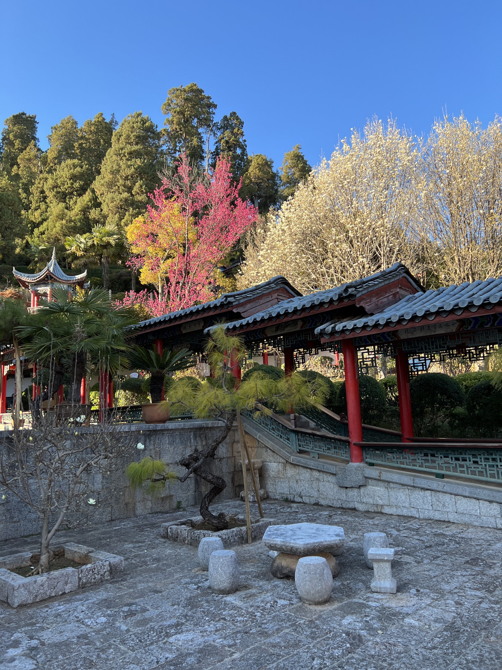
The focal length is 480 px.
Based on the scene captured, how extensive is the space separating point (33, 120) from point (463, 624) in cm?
5759

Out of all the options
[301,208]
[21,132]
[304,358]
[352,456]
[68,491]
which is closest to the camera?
[68,491]

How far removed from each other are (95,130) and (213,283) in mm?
27560

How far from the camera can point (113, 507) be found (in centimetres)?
859

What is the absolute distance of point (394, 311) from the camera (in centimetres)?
848

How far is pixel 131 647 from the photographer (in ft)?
12.3

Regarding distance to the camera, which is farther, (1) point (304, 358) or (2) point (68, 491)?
(1) point (304, 358)

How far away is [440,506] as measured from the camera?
7.52m

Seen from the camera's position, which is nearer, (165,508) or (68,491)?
(68,491)

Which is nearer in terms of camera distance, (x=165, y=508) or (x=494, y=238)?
(x=165, y=508)

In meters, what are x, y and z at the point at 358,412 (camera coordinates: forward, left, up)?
(8.88, -1.97, -1.43)

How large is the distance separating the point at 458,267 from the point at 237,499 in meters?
12.1

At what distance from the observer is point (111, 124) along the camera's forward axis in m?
47.8

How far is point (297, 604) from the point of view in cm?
445

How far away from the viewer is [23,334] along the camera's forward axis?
9.25 metres

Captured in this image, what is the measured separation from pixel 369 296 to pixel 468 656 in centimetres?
684

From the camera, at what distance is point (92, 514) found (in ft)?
25.3

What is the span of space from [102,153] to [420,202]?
1292 inches

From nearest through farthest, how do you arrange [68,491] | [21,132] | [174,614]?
1. [174,614]
2. [68,491]
3. [21,132]

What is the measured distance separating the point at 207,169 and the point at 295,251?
14.2 m

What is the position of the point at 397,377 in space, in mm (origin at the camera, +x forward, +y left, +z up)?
(10383, -3157, -914)

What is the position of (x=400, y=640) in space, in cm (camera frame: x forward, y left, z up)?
(365, -113, -231)

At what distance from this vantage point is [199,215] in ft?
79.9
